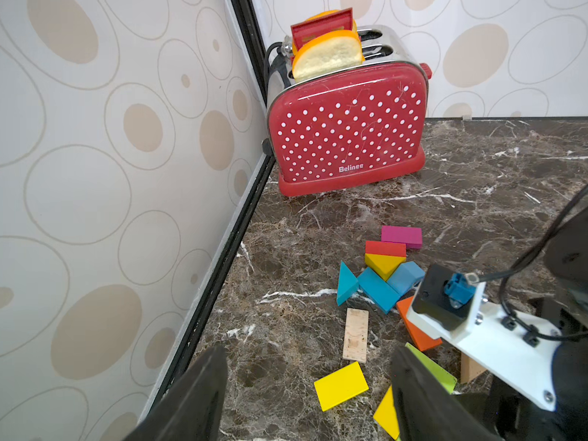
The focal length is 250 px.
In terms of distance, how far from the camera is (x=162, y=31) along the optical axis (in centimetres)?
36.5

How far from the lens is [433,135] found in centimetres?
50.0

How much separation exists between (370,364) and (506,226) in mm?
288

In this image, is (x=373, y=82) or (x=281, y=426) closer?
(x=281, y=426)

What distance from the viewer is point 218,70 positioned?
1.572 feet

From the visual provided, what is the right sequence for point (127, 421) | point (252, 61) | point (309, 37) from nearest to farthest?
point (309, 37) → point (127, 421) → point (252, 61)

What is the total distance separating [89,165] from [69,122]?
43 millimetres

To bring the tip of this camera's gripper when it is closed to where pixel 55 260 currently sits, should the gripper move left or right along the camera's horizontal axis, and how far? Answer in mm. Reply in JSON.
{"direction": "left", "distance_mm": 256}

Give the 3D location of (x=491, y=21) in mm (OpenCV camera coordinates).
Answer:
(349, -327, 413)

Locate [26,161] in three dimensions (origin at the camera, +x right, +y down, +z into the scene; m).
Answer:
(-0.253, -0.053, 0.246)

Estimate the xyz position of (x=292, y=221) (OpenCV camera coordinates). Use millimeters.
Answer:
(-1, 1, 467)

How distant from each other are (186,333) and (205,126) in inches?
13.82

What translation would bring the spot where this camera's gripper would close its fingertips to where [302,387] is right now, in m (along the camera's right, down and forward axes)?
(0.007, 0.152, 0.222)

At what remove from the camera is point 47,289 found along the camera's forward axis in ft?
0.88

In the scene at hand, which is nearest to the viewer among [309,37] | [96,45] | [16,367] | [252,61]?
[16,367]

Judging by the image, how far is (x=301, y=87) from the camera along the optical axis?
0.35 m

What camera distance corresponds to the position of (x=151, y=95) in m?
0.36

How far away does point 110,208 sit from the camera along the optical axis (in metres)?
0.32

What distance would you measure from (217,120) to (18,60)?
0.903 feet

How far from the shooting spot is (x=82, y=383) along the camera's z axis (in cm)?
30.9

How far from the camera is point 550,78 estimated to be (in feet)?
1.45

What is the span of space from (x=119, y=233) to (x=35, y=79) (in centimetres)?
16.8

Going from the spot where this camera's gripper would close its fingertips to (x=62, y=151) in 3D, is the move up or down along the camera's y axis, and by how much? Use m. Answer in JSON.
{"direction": "up", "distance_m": 0.118}

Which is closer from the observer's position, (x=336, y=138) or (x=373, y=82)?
(x=373, y=82)

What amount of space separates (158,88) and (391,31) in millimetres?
375

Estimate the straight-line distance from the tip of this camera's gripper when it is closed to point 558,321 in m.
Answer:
0.20

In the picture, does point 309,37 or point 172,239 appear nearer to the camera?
point 309,37
